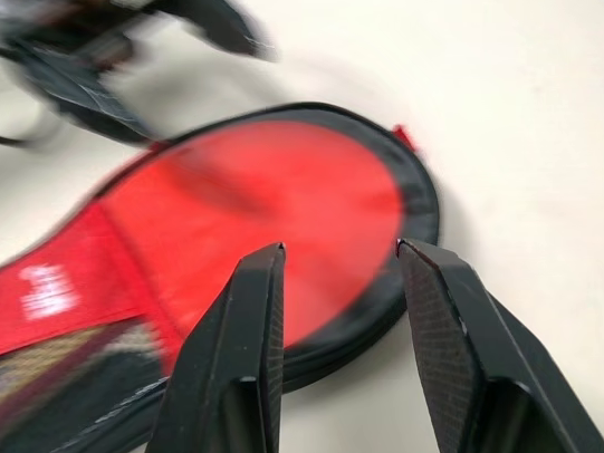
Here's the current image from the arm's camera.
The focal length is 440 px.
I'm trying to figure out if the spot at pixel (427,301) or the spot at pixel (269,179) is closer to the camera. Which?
the spot at pixel (427,301)
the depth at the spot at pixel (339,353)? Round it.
Roughly 18 centimeters.
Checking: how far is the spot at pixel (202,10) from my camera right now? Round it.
It's about 23 centimeters away.
